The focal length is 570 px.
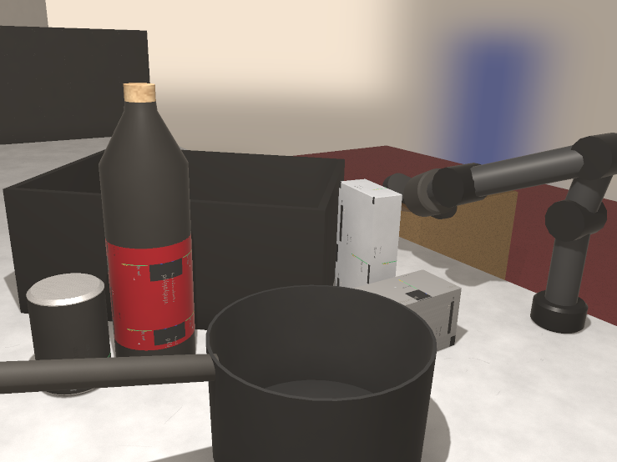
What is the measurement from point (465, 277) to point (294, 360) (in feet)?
1.344

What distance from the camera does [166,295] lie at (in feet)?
1.955

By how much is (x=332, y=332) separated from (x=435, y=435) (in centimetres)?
14.4

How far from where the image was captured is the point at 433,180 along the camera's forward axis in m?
0.754

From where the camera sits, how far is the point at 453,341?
2.331 ft

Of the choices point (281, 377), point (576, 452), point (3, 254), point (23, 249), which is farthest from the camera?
point (3, 254)

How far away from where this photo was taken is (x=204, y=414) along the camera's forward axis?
0.573m

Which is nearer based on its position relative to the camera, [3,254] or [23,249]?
[23,249]

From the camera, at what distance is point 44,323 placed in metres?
0.565

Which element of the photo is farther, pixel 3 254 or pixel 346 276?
pixel 3 254

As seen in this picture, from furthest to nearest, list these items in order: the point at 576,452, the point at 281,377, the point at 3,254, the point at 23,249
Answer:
the point at 3,254 → the point at 23,249 → the point at 281,377 → the point at 576,452

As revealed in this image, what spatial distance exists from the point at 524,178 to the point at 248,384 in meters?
0.459

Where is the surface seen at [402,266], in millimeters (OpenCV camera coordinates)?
(157, 59, 956)

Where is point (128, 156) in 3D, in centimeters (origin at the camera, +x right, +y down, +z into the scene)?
(-17.2, -7.1, 54.9)

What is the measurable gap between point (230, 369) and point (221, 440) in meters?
0.097

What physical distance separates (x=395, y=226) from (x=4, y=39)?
1584 mm

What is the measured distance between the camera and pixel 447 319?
691 mm

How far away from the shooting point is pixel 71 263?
73.0 cm

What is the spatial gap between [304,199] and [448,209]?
9.97 inches

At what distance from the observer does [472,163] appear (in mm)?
759

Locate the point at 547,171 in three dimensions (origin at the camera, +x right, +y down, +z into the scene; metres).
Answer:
(0.292, -0.073, 0.696)

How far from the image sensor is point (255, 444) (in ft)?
1.440
